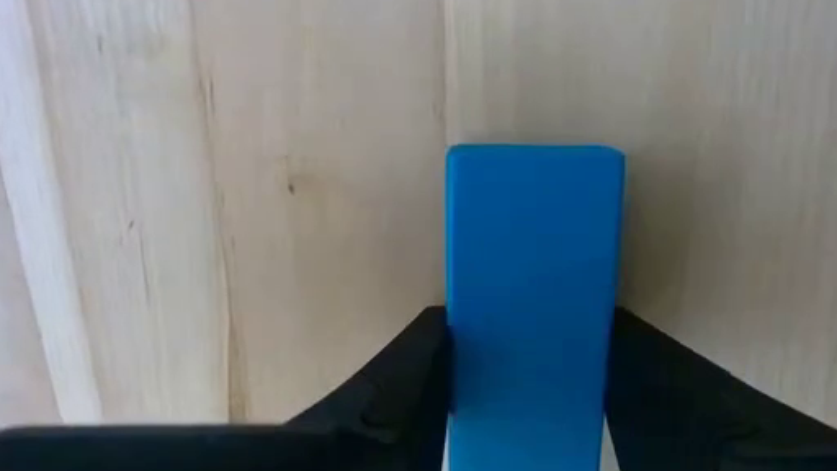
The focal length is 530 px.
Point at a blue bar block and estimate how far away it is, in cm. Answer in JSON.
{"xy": [532, 193], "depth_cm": 8.1}
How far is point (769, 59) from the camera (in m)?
0.09
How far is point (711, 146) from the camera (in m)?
0.09
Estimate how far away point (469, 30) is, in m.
0.09
